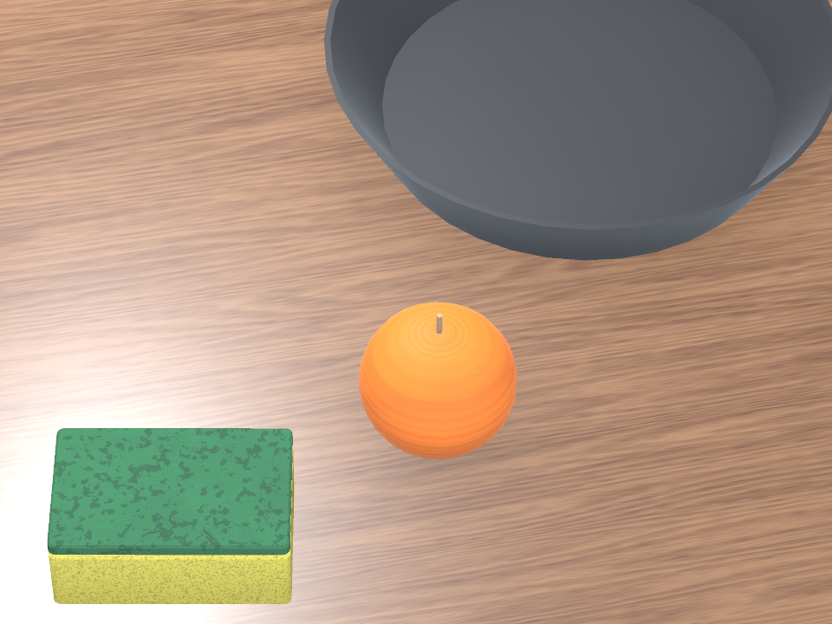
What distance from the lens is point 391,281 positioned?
4.798ft

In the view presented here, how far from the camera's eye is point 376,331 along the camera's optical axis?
138.1 centimetres

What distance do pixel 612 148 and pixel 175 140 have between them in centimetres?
20.4

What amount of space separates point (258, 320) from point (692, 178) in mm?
216

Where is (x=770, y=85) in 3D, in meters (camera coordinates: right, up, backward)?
(0.168, 0.108, -1.545)

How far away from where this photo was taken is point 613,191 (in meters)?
1.496

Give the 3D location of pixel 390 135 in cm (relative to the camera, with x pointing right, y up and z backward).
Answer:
(-1.2, 8.2, -151.9)

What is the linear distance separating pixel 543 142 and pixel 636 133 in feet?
0.144

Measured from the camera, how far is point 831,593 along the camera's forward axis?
1346mm

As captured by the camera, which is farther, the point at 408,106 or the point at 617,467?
the point at 408,106

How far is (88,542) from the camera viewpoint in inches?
51.57

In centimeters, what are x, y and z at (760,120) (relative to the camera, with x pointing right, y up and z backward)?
(16.2, 9.0, -152.9)

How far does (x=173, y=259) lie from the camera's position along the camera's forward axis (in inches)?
57.88

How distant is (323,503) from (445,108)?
242 millimetres

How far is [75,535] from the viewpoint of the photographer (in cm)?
131.2

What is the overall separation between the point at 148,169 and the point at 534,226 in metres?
0.196

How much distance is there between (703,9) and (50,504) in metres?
0.447

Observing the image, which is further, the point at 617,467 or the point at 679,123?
the point at 679,123

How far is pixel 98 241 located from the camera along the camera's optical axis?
1477mm

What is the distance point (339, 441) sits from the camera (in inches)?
55.06
